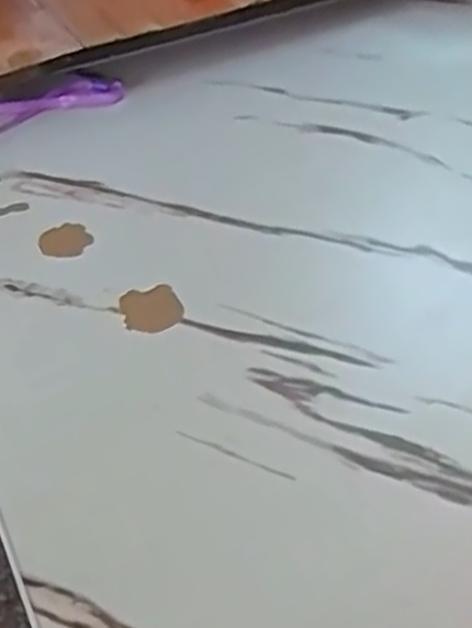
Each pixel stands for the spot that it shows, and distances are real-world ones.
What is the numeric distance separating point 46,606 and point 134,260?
0.875 ft

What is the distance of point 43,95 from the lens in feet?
2.440

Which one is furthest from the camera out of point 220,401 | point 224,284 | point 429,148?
point 429,148

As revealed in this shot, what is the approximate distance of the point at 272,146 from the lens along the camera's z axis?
2.421ft

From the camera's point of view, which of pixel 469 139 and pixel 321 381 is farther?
pixel 469 139

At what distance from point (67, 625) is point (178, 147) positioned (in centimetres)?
47.2

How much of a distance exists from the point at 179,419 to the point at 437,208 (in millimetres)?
317

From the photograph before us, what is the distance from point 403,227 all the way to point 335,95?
174mm

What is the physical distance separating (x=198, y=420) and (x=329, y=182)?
1.039 ft

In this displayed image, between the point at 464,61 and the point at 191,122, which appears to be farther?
the point at 464,61

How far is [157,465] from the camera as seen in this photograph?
465mm

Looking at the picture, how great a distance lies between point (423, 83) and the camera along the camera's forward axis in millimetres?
806

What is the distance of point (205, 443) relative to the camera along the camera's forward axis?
47.6 cm

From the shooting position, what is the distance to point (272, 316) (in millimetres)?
554

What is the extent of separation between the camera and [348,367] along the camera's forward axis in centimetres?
52.4

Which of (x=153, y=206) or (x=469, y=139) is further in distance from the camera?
(x=469, y=139)

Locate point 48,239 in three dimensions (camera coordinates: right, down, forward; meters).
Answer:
(-0.146, -0.058, 0.601)

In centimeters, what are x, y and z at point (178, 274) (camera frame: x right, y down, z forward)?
(-4.3, -2.9, 57.8)

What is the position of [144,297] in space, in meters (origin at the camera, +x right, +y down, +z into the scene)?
(-0.067, -0.012, 0.563)

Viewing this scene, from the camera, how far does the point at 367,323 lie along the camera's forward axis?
1.802 ft

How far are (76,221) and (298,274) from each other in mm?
181

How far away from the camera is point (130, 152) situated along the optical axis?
739 mm

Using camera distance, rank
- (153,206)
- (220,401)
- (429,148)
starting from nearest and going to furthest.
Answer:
1. (220,401)
2. (153,206)
3. (429,148)
